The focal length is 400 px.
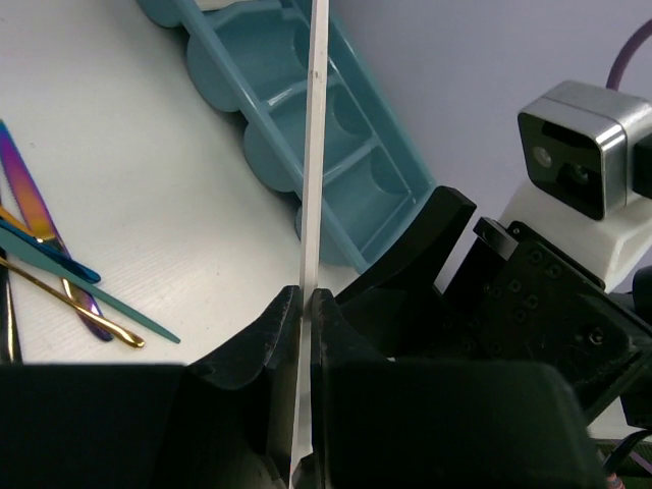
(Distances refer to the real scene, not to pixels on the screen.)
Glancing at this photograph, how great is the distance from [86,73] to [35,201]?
0.160 metres

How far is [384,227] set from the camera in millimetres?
604

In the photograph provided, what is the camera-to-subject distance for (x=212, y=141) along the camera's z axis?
505mm

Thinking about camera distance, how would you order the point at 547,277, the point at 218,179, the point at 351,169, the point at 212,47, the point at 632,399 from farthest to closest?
1. the point at 351,169
2. the point at 218,179
3. the point at 212,47
4. the point at 632,399
5. the point at 547,277

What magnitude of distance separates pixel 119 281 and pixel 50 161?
0.419 feet

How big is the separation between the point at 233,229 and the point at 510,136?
0.471 metres

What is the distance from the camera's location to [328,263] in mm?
541

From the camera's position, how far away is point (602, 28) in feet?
1.728

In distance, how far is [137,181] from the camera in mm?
419

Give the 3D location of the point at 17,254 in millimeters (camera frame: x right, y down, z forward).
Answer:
(-246, 3, 319)

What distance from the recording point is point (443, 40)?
2.076 ft

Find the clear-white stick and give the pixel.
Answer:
[317, 153]

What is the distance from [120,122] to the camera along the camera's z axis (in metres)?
0.426

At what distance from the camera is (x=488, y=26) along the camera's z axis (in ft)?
1.948

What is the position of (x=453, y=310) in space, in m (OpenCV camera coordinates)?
(0.063, 0.028, 0.190)

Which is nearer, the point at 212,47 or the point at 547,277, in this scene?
the point at 547,277

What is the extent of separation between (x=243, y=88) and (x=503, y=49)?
0.414m

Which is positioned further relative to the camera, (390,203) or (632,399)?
(390,203)
